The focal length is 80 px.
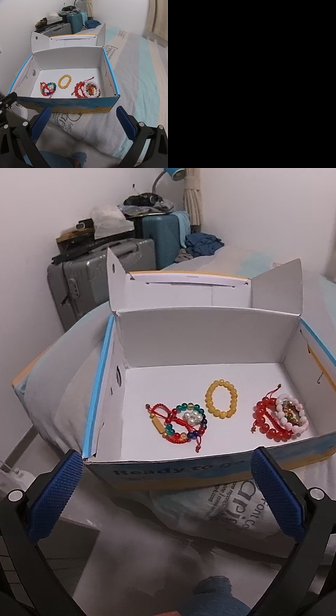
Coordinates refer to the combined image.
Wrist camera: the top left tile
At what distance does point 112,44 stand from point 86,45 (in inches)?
10.93

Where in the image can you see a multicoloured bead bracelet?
(48,89)

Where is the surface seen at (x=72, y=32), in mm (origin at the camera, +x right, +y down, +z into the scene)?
(-155, -677, 898)

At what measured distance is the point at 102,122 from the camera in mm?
242

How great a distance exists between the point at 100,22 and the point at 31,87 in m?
1.331

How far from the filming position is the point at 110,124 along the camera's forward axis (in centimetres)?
23.4

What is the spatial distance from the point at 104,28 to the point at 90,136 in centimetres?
42.7

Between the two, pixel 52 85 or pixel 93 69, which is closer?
pixel 52 85

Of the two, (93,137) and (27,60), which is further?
(27,60)

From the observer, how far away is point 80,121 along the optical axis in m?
0.251

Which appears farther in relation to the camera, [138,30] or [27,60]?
[138,30]

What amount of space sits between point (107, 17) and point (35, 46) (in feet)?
3.843

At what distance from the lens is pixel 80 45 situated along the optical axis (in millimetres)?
509

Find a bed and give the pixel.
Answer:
[154, 91]

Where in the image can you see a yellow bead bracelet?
(65, 81)

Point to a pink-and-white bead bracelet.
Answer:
[91,91]

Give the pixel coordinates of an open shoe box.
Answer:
(69, 103)

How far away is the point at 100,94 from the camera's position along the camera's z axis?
1.002 ft

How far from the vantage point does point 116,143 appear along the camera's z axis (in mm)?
194

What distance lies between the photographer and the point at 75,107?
0.216 metres

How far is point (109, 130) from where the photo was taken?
224mm

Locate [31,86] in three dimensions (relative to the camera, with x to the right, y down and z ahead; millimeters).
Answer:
(-245, 12, 318)

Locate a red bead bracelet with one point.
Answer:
(78, 89)
